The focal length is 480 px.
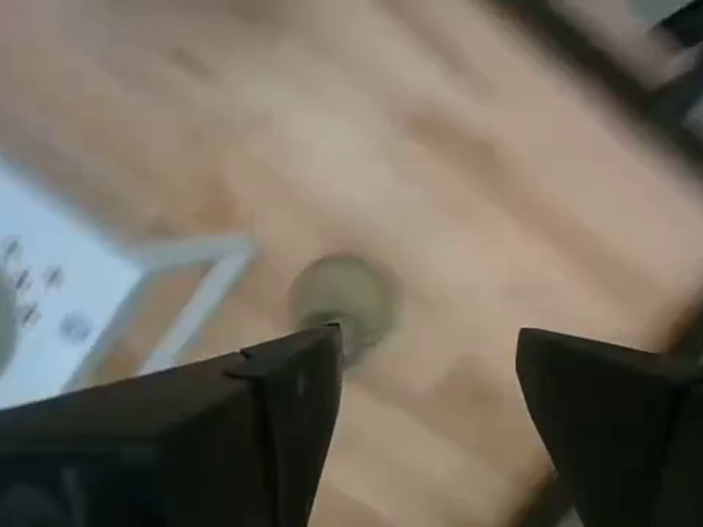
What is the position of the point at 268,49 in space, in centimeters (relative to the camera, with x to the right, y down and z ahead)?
(-5.1, -13.3, 29.8)

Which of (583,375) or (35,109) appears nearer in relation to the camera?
(583,375)

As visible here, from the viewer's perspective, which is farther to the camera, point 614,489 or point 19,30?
point 19,30

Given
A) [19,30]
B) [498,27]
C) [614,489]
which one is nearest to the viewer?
[614,489]

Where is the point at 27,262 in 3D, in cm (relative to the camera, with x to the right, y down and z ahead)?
(-10.6, 0.0, 16.3)

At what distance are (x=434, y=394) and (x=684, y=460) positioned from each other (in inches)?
10.61

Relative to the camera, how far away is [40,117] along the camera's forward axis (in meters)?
0.315

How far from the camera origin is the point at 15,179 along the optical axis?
0.161m

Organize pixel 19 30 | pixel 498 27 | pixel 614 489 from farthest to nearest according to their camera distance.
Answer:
pixel 19 30, pixel 498 27, pixel 614 489

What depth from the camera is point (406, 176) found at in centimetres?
30.1

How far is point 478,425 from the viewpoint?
0.319 m

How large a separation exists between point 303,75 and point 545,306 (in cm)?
21.5

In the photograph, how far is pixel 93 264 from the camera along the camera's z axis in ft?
0.529

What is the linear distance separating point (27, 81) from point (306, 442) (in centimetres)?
33.5

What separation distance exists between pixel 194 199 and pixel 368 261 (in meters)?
0.119

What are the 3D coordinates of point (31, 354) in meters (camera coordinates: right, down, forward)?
(-0.107, 0.031, 0.167)

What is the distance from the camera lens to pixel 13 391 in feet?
0.555

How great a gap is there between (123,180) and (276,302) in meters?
0.125

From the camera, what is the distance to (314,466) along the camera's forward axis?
8.9 cm

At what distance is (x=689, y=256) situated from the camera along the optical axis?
0.959 feet

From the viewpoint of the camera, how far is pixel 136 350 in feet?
1.082

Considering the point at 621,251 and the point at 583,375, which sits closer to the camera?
the point at 583,375

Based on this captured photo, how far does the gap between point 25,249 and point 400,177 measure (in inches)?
7.95
